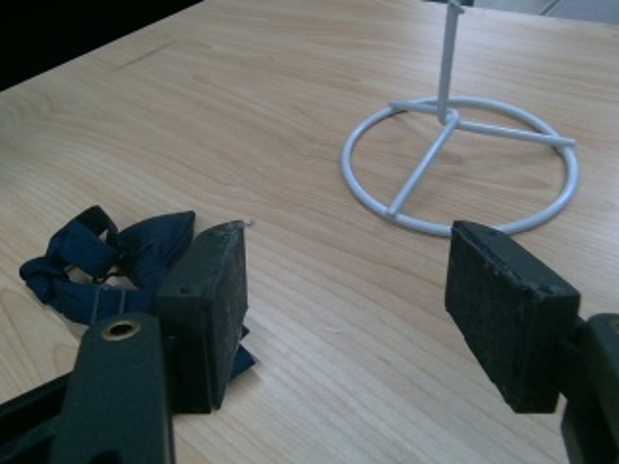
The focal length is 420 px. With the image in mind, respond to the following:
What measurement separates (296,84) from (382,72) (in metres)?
0.071

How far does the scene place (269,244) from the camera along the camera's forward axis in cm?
22.6

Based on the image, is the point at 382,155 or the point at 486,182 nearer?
the point at 486,182

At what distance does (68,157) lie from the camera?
311mm

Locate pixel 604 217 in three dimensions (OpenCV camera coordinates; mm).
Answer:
(151, -7, 212)

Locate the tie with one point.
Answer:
(103, 263)

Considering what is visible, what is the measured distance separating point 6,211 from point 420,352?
10.64 inches

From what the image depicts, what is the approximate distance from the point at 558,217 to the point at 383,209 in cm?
9.0

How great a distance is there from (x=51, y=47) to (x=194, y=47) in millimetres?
576

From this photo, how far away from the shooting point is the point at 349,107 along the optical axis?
0.315 m

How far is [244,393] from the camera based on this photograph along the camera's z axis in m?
0.170

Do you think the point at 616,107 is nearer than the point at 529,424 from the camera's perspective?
No

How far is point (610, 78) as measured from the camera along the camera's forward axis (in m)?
0.305

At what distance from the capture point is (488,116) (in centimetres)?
28.6

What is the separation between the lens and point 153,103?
35.7cm

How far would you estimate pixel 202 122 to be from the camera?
1.066 ft

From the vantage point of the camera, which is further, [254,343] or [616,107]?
[616,107]

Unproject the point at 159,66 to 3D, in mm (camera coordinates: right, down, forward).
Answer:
(-146, -161, 409)
